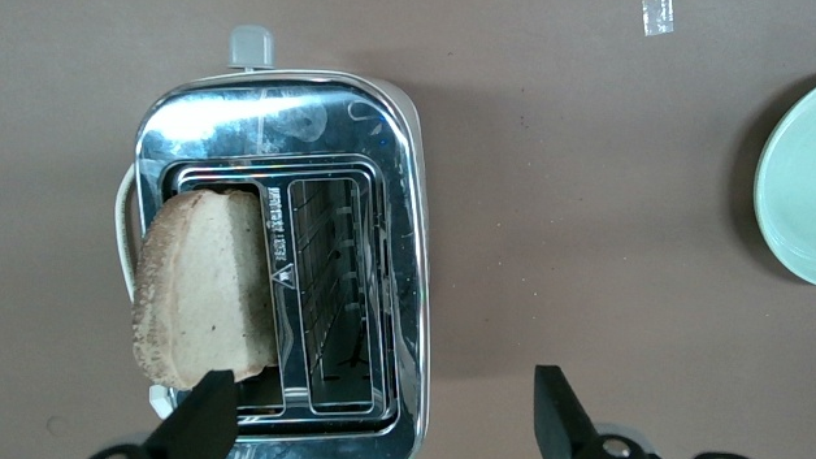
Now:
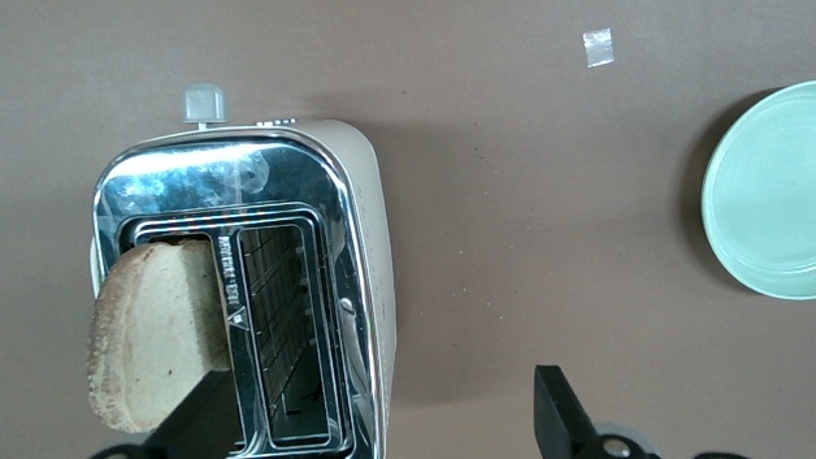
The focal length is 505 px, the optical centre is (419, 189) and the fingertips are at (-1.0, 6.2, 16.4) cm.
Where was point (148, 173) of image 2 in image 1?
[197, 115]
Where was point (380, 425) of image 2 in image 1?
[424, 397]
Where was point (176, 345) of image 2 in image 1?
[219, 300]
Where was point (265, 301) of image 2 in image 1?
[308, 260]
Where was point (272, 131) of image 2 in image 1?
[331, 76]
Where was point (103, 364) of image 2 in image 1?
[149, 314]
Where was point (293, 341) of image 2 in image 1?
[327, 306]
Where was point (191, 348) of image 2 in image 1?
[234, 305]
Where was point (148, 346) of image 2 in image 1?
[194, 298]
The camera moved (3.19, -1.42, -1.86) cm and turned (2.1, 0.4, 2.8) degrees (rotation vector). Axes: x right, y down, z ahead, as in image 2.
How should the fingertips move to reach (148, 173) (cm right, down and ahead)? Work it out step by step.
In image 1: (197, 115)
Lens distortion: small
With the camera's turn undone = (197, 115) rotated by (-2.1, -0.4, -2.8) degrees = (191, 145)
Disparity in x = 191 - 148 = 43 px
Pixels from centre = 191 - 419 = -228 px
Depth = (focal length * move right - pixels from centre * move ahead) / disparity = (505 * 3.19 - (-228) * (-1.86)) / 43 = (1610.95 - 424.08) / 43 = 1186.87 / 43 = 27.6 cm
Right of the camera = (x - centre x) * depth / focal length = (148 - 419) * 27.6 / 505 = -14.8 cm
Down from the camera = (y - centre y) * depth / focal length = (173 - 189) * 27.6 / 505 = -0.9 cm
Offset = (right, down, depth) - fingertips = (-14.8, -0.9, 27.6) - (-1.0, 6.2, 16.4) = (-13.8, -7.1, 11.2) cm
Between the fingers? no
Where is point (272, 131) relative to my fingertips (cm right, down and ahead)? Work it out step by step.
In image 1: (331, 76)
Lens distortion: small
With the camera's turn undone = (331, 76) rotated by (-2.1, -0.4, -2.8) degrees = (323, 100)
Disparity in x = 323 - 272 = 51 px
Pixels from centre = 323 - 419 = -96 px
Depth = (focal length * move right - pixels from centre * move ahead) / disparity = (505 * 3.19 - (-96) * (-1.86)) / 51 = (1610.95 - 178.56) / 51 = 1432.39 / 51 = 28.1 cm
Right of the camera = (x - centre x) * depth / focal length = (272 - 419) * 28.1 / 505 = -8.2 cm
Down from the camera = (y - centre y) * depth / focal length = (131 - 189) * 28.1 / 505 = -3.2 cm
Offset = (right, down, depth) - fingertips = (-8.2, -3.2, 28.1) - (-1.0, 6.2, 16.4) = (-7.2, -9.4, 11.7) cm
Between the fingers? no
